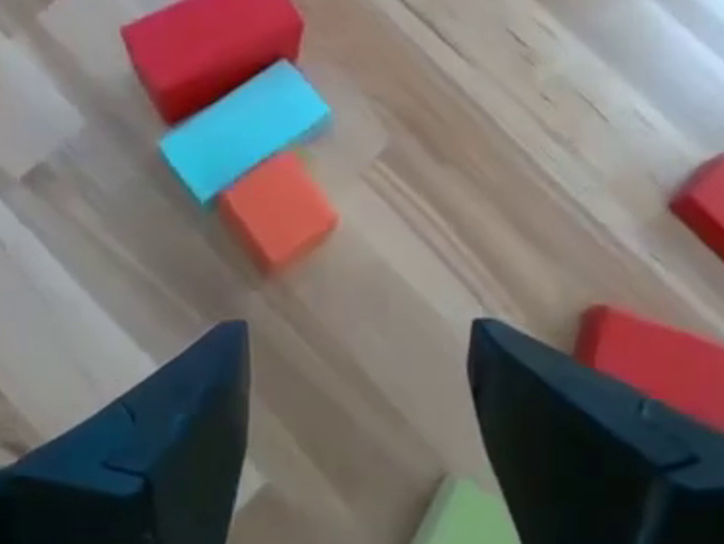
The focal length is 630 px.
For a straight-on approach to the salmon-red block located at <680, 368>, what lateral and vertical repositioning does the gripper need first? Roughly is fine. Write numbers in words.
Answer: right five inches; down three inches
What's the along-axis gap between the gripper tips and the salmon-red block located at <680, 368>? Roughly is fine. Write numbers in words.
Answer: four inches
